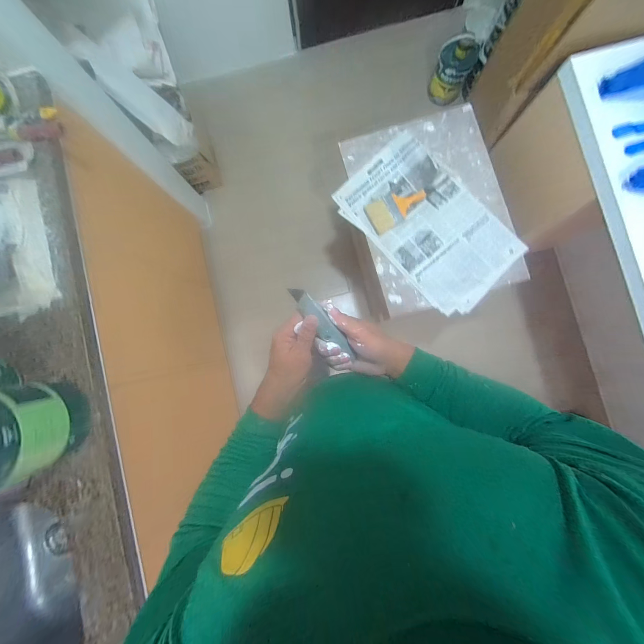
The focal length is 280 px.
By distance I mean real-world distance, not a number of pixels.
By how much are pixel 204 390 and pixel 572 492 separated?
1304 millimetres

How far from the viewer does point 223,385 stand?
134.6 centimetres

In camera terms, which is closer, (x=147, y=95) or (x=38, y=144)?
(x=38, y=144)

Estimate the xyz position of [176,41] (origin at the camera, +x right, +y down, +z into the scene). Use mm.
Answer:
(-628, -1215, 1202)

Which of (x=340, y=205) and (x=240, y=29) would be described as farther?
(x=240, y=29)

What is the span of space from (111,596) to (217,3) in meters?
2.01

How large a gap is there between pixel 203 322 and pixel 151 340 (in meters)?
0.25

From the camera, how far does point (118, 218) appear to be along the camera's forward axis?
925 mm

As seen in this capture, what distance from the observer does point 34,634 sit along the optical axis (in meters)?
0.65

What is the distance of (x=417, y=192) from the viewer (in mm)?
862

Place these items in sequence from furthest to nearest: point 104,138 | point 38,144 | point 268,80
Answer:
point 268,80
point 104,138
point 38,144

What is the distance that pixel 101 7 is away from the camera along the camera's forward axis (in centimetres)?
99.1

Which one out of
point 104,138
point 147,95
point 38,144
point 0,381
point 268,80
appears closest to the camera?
point 0,381

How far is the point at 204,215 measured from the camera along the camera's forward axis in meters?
1.44

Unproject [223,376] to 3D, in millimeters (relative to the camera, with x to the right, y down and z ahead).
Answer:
(-480, 268, 1358)

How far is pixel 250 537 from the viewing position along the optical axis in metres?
0.22

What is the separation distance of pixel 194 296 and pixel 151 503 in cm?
81.2

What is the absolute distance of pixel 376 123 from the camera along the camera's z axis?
1390 mm

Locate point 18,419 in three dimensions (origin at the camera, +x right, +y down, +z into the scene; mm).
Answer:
(-475, 152, 435)

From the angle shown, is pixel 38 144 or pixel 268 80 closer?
pixel 38 144

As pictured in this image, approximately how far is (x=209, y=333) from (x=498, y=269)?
1.19 m

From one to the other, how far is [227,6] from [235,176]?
66.4cm

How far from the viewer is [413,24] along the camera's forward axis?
1.22 metres
